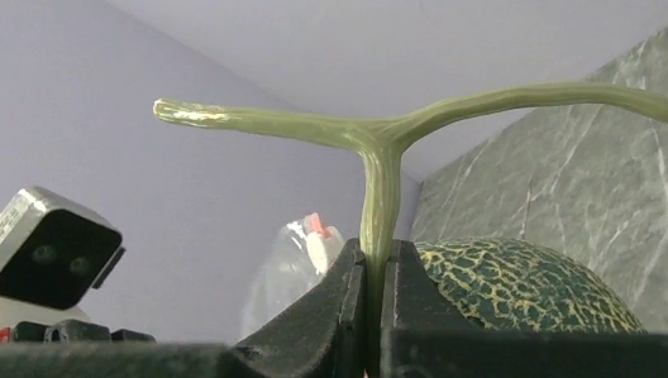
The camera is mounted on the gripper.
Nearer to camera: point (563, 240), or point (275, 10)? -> point (563, 240)
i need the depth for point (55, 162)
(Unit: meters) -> 0.730 metres
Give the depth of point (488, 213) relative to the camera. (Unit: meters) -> 0.710 metres
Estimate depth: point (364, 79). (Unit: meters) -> 0.809 metres
